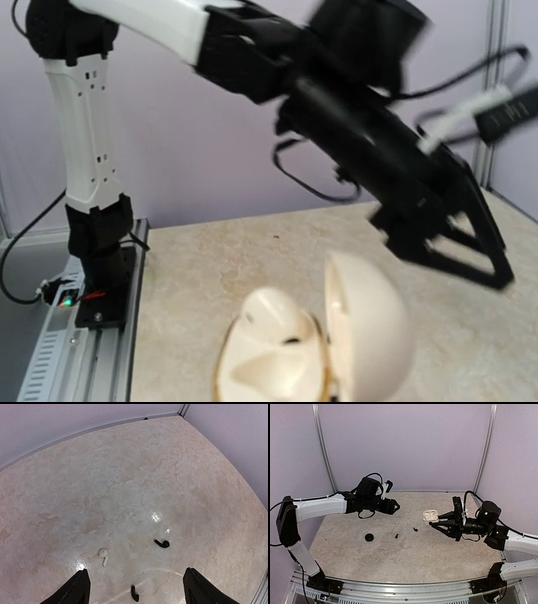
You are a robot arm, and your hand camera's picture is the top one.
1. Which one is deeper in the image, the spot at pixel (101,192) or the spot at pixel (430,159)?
spot at pixel (101,192)
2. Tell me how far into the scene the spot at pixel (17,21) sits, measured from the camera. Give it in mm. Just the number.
635
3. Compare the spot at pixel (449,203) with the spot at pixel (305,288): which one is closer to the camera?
spot at pixel (449,203)
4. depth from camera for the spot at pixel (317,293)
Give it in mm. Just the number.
587
